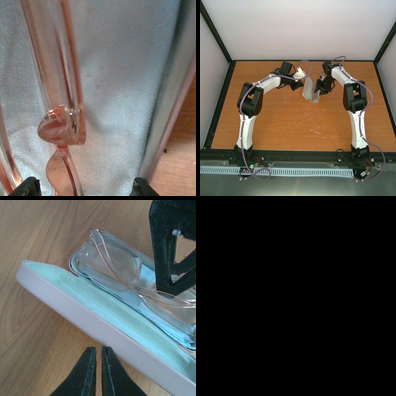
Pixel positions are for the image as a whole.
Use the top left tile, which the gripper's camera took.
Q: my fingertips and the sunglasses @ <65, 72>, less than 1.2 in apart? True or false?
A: False.
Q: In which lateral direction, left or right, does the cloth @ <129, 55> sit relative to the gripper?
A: Right.
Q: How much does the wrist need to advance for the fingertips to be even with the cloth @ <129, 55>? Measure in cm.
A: About 0.8 cm.
